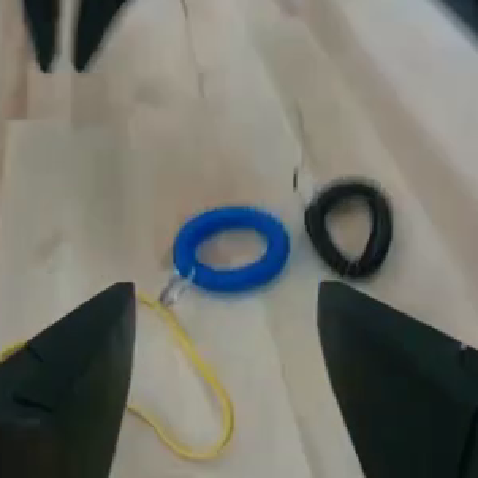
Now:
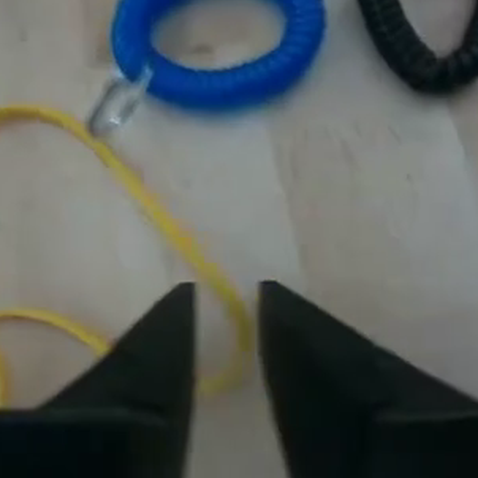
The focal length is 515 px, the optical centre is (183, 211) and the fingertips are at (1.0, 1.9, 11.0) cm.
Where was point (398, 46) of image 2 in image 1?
[330, 254]
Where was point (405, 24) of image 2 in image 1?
[333, 243]
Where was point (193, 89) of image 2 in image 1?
[219, 280]
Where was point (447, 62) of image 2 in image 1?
[357, 263]
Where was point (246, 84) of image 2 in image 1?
[247, 277]
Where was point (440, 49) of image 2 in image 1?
[354, 256]
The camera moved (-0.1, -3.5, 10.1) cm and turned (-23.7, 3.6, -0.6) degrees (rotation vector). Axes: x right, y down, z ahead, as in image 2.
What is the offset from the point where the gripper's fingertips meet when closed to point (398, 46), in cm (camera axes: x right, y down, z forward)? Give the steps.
Same point in image 1: (330, 254)
Lens distortion: small
Without the rotation = (330, 254) rotated by (23.7, -3.6, 0.6) degrees = (303, 37)
Parallax in x = 303 - 398 = -95 px
Pixels from centre = 303 - 183 = 120 px
Depth = (focal length × move right - pixels from centre × move ahead) / parallax = (515 × (-0.1) - 120 × 10.1) / (-95) = (-51.5 - 1212) / (-95) = -1263.5 / (-95) = 13.3 cm
Right of the camera = (x - centre x) × depth / focal length = (398 - 183) × 13.3 / 515 = 5.6 cm
Down from the camera = (y - centre y) × depth / focal length = (46 - 211) × 13.3 / 515 = -4.3 cm
From the fingertips = (right, down, depth) - fingertips = (5.6, -4.3, 13.3) - (1.0, 1.9, 11.0) = (4.6, -6.2, 2.3) cm
Between the fingers? no
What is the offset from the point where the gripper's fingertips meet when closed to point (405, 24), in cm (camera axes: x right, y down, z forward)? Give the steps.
Same point in image 1: (333, 243)
Lens distortion: small
Without the rotation = (333, 243) rotated by (23.7, -3.6, 0.6) degrees = (307, 25)
Parallax in x = 307 - 405 = -98 px
Pixels from centre = 307 - 183 = 124 px
Depth = (focal length × move right - pixels from centre × move ahead) / parallax = (515 × (-0.1) - 124 × 10.1) / (-98) = (-51.5 - 1252.4) / (-98) = -1303.9 / (-98) = 13.3 cm
Right of the camera = (x - centre x) × depth / focal length = (405 - 183) × 13.3 / 515 = 5.7 cm
Down from the camera = (y - centre y) × depth / focal length = (24 - 211) × 13.3 / 515 = -4.8 cm
From the fingertips = (right, down, depth) - fingertips = (5.7, -4.8, 13.3) - (1.0, 1.9, 11.0) = (4.7, -6.7, 2.3) cm
Between the fingers? no
